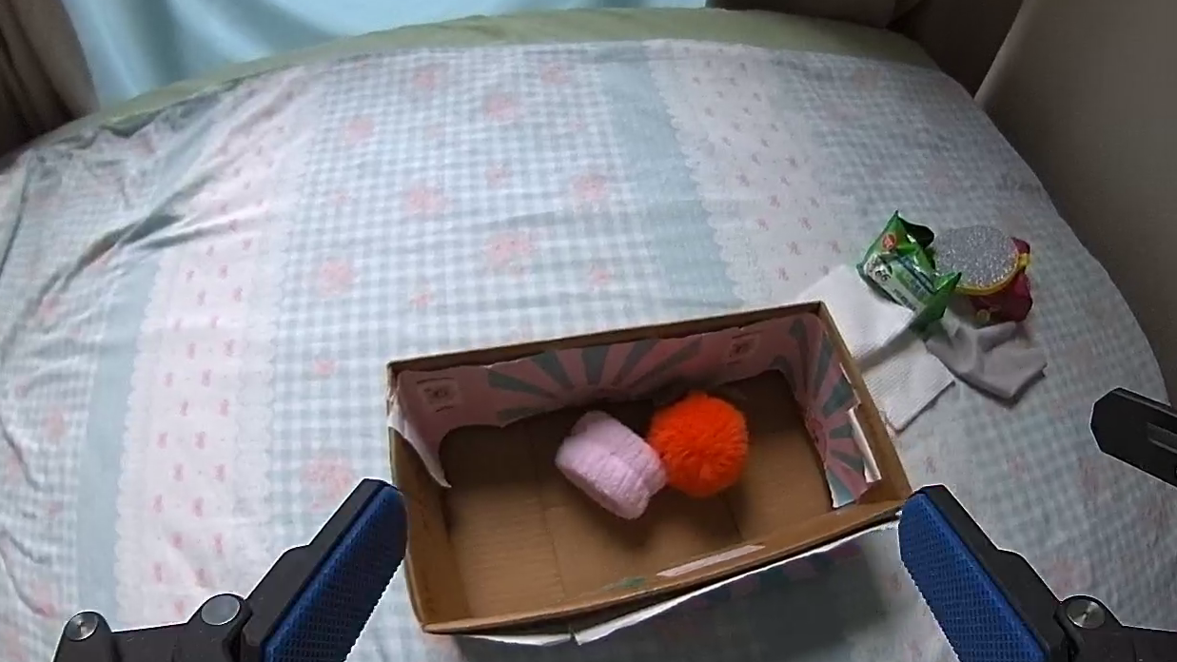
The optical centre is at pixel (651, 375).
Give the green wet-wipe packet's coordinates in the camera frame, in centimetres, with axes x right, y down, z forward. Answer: [23.0, -5.4, 53.3]
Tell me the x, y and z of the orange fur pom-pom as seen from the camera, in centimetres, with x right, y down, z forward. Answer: [3.0, 8.3, 39.6]
